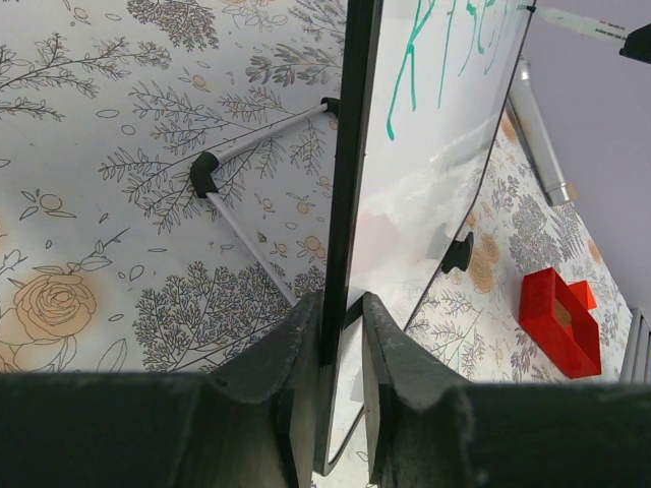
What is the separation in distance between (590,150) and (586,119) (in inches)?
1.91

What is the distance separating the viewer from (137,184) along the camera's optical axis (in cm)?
21.4

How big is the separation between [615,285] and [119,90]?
728 mm

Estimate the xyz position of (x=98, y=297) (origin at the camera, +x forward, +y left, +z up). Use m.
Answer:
(0.184, 0.094, -0.022)

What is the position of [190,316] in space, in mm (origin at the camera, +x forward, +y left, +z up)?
(206, 62, -34)

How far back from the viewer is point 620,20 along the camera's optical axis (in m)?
0.58

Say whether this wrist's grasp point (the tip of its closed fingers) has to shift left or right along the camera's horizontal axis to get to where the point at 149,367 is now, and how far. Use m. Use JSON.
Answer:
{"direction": "left", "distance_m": 0.079}

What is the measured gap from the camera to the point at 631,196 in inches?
25.28

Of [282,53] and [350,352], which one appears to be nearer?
[350,352]

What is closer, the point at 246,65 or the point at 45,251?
the point at 45,251

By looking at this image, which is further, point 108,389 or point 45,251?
point 45,251

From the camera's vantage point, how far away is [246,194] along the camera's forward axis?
10.00 inches

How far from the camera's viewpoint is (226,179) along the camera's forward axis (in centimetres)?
24.9

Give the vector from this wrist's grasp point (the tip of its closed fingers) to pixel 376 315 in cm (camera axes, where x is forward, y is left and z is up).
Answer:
(-3.2, -0.9, 0.1)

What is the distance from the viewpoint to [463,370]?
32.6cm

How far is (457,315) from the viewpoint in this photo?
0.35m

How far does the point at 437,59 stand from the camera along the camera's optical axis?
0.425 feet

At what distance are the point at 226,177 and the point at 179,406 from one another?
0.23 m

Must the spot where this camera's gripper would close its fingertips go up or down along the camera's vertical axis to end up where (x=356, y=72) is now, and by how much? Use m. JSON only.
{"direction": "up", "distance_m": 0.055}

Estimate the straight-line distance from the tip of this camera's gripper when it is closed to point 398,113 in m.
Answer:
0.07

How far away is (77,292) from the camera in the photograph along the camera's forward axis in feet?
0.59

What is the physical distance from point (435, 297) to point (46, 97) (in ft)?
0.90

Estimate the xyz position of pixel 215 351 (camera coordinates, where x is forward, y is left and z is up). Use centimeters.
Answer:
(20.8, 5.2, -5.1)

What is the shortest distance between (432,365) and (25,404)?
6.8cm

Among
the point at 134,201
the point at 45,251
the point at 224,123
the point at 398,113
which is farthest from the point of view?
the point at 224,123

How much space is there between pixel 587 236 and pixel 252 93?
58.5cm

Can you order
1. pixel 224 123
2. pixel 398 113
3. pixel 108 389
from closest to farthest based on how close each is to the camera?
pixel 108 389, pixel 398 113, pixel 224 123
